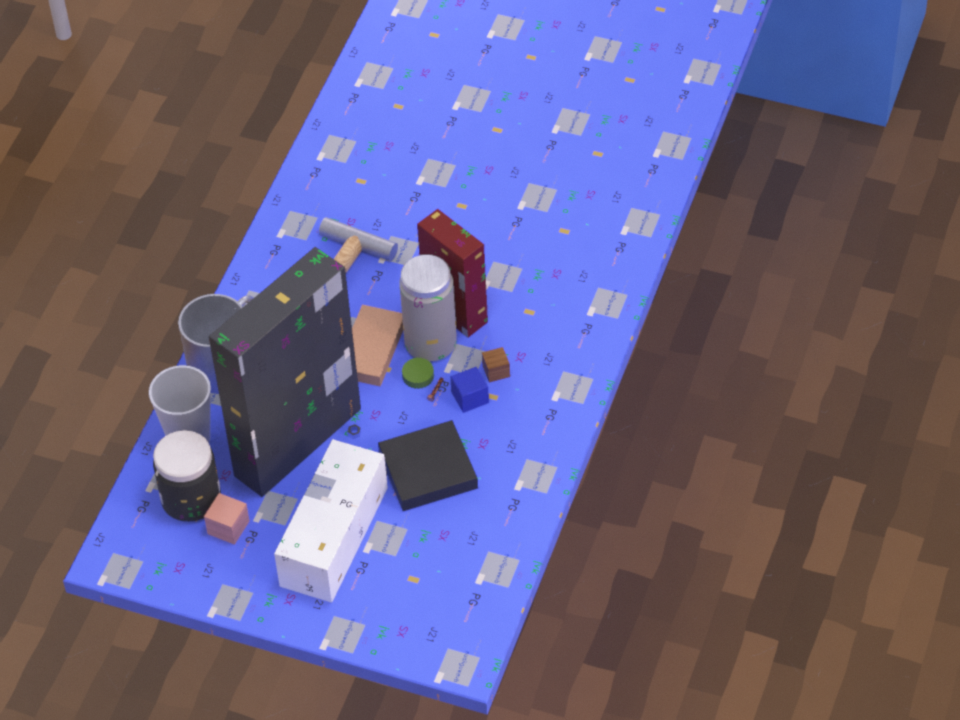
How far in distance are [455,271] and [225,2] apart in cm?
164.3

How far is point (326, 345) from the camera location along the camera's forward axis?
3369mm

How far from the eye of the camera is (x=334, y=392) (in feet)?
11.323

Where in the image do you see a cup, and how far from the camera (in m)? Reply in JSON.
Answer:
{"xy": [182, 400], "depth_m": 3.496}

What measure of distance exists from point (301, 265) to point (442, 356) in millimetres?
335

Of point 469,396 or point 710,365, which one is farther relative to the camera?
point 710,365

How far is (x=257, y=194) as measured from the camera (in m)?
4.698

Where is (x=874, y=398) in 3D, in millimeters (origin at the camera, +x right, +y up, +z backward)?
(644, -63, -4382)

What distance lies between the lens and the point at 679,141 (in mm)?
3805

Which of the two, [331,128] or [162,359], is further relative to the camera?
[162,359]

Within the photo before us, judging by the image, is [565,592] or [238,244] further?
[238,244]

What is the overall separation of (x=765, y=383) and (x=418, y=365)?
1013 millimetres

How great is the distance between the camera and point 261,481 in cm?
342.7

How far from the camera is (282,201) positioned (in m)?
3.761

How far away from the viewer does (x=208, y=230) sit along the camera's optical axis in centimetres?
465.1

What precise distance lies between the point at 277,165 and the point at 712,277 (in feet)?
2.630

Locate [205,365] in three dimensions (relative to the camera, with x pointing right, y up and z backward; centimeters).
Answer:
(-35.9, -0.7, -351.1)

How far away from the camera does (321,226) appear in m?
3.699
